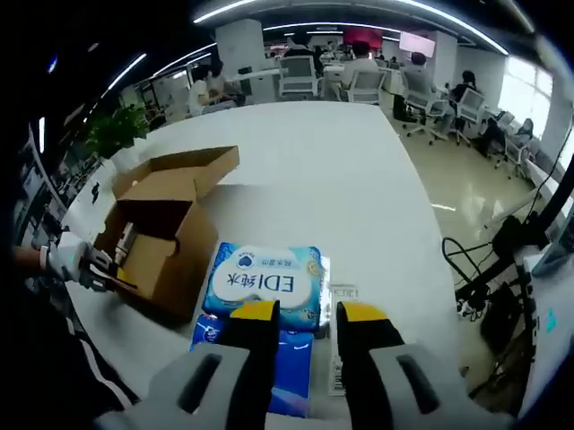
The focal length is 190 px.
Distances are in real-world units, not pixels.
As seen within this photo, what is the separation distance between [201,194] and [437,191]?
6.254 ft

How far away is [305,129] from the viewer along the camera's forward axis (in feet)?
1.90

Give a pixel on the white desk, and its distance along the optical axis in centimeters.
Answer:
[359,188], 37.2 centimeters

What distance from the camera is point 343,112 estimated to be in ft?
2.23

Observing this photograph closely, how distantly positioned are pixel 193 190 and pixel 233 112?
2.668ft

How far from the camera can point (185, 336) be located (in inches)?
8.16

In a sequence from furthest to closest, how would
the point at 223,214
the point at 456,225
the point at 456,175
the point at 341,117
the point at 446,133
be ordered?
1. the point at 446,133
2. the point at 456,175
3. the point at 456,225
4. the point at 341,117
5. the point at 223,214

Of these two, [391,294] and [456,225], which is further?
[456,225]

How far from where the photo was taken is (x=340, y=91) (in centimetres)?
196.0

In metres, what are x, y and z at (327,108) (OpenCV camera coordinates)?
(0.122, -0.481, 0.716)

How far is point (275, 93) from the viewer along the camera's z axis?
2458mm

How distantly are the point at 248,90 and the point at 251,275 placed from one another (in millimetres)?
3217

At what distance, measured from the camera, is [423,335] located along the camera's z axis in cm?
18.5

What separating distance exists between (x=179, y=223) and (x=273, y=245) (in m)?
0.19

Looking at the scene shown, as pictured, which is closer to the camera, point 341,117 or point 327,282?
point 327,282

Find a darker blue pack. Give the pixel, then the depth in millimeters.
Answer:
(292,371), 139 millimeters

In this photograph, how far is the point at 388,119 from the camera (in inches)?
96.12

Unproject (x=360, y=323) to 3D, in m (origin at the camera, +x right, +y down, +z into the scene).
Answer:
(0.030, 0.052, 0.080)

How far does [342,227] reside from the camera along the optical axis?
316 mm
